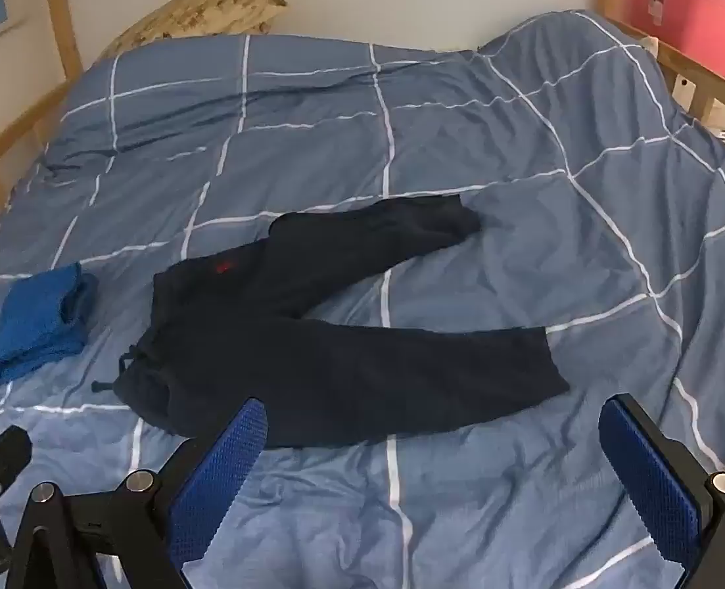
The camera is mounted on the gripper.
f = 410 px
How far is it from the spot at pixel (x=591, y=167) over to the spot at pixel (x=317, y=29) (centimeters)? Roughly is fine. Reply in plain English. A straight line from the spot at pixel (x=591, y=167) to the spot at pixel (x=317, y=29) would be 93 centimeters long.
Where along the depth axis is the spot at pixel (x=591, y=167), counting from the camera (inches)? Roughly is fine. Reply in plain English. In camera coordinates, the spot at pixel (x=591, y=167) has a depth of 23 inches.
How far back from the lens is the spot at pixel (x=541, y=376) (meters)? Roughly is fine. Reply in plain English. The spot at pixel (x=541, y=376) is at a depth of 0.37 meters.
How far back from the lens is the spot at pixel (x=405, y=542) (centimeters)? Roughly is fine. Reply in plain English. The distance between the lens and the spot at pixel (x=405, y=542) is 29 centimeters.
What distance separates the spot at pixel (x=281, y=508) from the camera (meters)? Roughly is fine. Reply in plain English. The spot at pixel (x=281, y=508) appears at a camera distance of 0.33 meters.
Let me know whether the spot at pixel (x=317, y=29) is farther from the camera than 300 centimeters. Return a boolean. false
